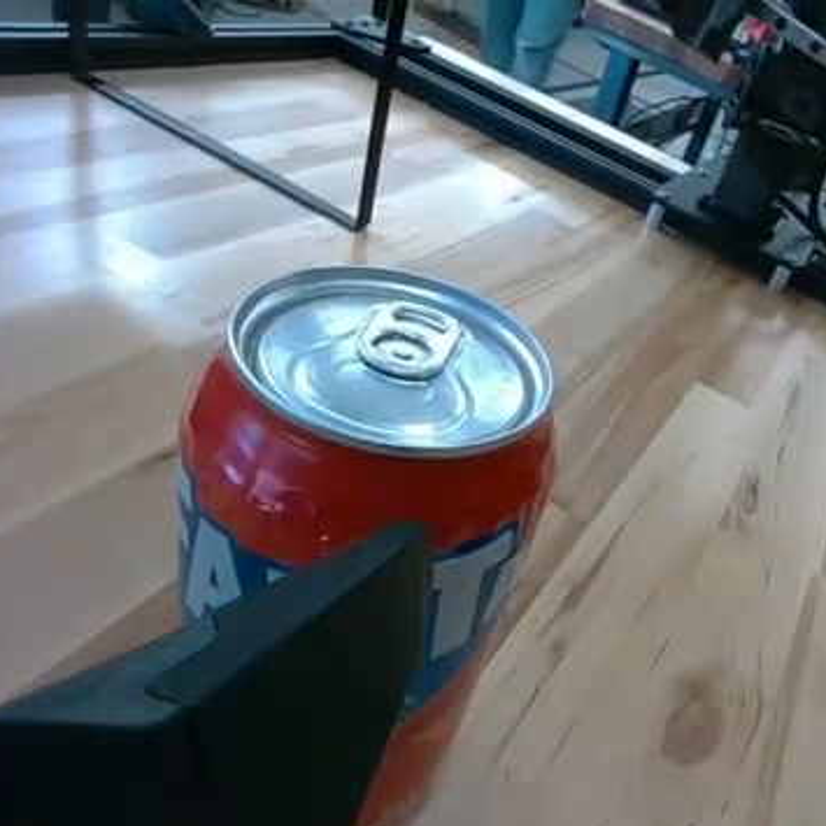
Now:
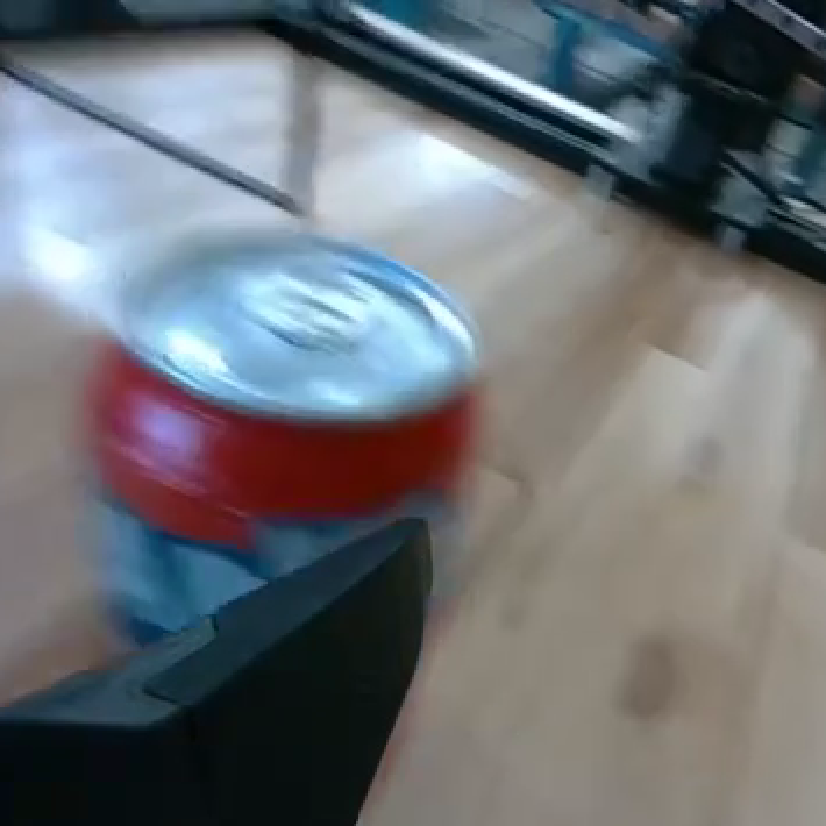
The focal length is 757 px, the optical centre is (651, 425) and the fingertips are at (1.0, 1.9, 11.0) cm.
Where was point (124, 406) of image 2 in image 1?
[225, 425]
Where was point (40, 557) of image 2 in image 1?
[113, 562]
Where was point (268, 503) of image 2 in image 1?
[351, 531]
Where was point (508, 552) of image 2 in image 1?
[556, 582]
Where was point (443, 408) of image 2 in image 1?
[519, 446]
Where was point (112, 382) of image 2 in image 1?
[216, 402]
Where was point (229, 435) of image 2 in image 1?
[318, 461]
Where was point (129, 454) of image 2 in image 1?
[226, 474]
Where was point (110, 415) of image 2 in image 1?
[211, 434]
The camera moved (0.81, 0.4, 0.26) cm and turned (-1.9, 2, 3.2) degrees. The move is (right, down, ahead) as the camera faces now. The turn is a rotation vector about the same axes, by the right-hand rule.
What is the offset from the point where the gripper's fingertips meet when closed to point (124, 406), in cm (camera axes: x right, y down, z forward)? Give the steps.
Match in image 1: (225, 425)
Lens distortion: small
With the camera's turn undone = (225, 425) rotated by (1.9, -2, -3.2) degrees = (189, 425)
Disparity in x = 189 - 124 = 65 px
Pixels from centre = 189 - 651 = -462 px
Depth = (focal length * move right - pixels from centre * move ahead) / disparity = (757 * 0.81 - (-462) * 0.26) / 65 = (613.17 - (-120.12)) / 65 = 733.29 / 65 = 11.3 cm
Right of the camera = (x - centre x) * depth / focal length = (124 - 651) * 11.3 / 757 = -7.9 cm
Down from the camera = (y - centre y) * depth / focal length = (406 - 425) * 11.3 / 757 = -0.3 cm
From the fingertips = (right, down, depth) - fingertips = (-7.9, -0.3, 11.3) - (1.0, 1.9, 11.0) = (-8.9, -2.2, 0.3) cm
If I closed now, would that point be between the fingertips? no
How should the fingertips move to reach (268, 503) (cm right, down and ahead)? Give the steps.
Match in image 1: (351, 531)
Lens distortion: small
With the camera's turn undone = (351, 531) rotated by (1.9, -2, -3.2) degrees = (327, 524)
Disparity in x = 327 - 268 = 59 px
Pixels from centre = 327 - 651 = -324 px
Depth = (focal length * move right - pixels from centre * move ahead) / disparity = (757 * 0.81 - (-324) * 0.26) / 59 = (613.17 - (-84.24)) / 59 = 697.41 / 59 = 11.8 cm
Right of the camera = (x - centre x) * depth / focal length = (268 - 651) * 11.8 / 757 = -6.0 cm
Down from the camera = (y - centre y) * depth / focal length = (503 - 425) * 11.8 / 757 = 1.2 cm
From the fingertips = (right, down, depth) - fingertips = (-6.0, 1.2, 11.8) - (1.0, 1.9, 11.0) = (-7.0, -0.7, 0.8) cm
If I closed now, would that point be between the fingertips? no
